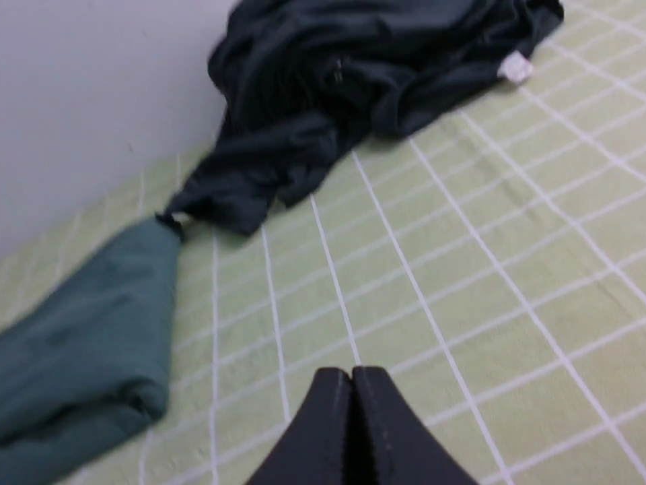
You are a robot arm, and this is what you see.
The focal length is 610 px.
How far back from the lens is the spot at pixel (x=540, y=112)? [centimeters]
The depth is 45.7 centimeters.
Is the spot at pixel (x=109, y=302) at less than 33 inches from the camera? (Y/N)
Y
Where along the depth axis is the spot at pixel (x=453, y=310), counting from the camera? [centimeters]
It's 34.6 centimeters away.
